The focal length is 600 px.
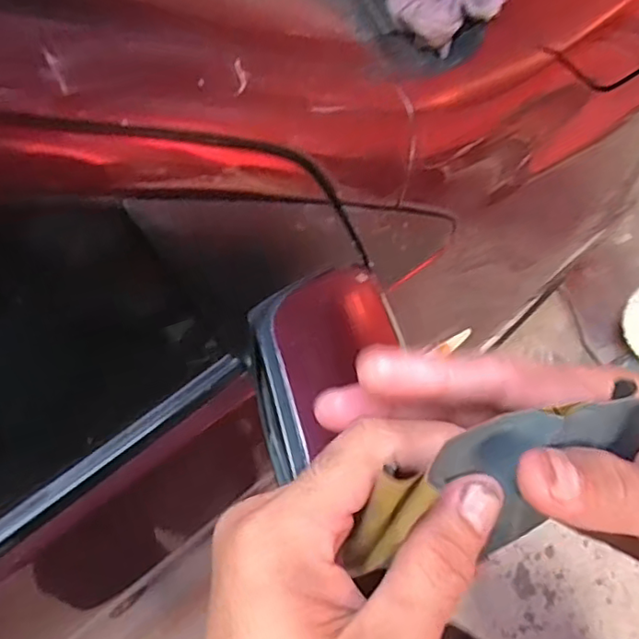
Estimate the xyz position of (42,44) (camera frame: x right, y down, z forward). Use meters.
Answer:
(-0.124, -0.123, 0.276)

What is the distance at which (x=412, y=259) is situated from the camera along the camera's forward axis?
57.9 centimetres

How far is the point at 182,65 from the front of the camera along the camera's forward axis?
1.094 feet

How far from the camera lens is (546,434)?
19.6 cm

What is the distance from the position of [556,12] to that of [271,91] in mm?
1059

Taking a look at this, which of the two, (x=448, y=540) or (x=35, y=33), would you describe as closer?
(x=448, y=540)

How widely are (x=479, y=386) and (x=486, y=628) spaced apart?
135.1cm

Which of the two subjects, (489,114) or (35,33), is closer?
(35,33)

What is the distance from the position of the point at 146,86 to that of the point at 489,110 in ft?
1.516

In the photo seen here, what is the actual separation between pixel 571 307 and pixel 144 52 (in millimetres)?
1525

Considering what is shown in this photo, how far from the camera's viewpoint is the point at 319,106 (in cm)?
40.8

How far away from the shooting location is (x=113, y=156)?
310 mm

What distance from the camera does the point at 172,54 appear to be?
33.0 cm

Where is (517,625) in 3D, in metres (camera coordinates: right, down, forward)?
(0.440, 0.683, 1.317)

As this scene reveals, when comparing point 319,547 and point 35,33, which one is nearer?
point 319,547

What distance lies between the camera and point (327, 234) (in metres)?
0.464

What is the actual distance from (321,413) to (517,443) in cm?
7.2

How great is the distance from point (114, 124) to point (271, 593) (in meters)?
0.235

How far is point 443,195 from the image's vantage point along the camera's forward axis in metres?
0.743

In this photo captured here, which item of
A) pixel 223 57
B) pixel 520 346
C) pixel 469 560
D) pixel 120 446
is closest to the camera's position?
pixel 469 560

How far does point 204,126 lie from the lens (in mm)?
342

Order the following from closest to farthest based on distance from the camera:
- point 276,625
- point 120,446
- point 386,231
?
point 276,625
point 120,446
point 386,231

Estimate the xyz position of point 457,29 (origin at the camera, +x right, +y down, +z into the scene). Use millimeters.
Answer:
(130, -273, 594)
